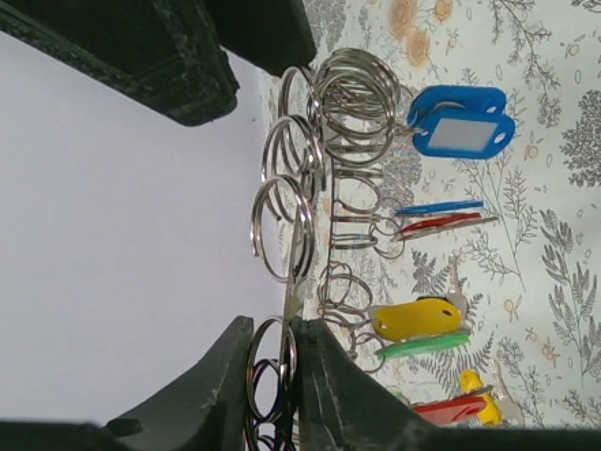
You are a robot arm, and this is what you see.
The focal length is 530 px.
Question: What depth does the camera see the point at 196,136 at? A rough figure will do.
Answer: 30 inches

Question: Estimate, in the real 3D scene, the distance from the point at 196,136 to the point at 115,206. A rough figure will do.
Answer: 6 inches

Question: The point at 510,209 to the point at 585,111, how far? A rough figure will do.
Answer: 3 inches

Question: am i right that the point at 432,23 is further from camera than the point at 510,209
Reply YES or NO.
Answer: YES

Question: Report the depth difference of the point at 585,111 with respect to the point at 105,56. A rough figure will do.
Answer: 9 inches

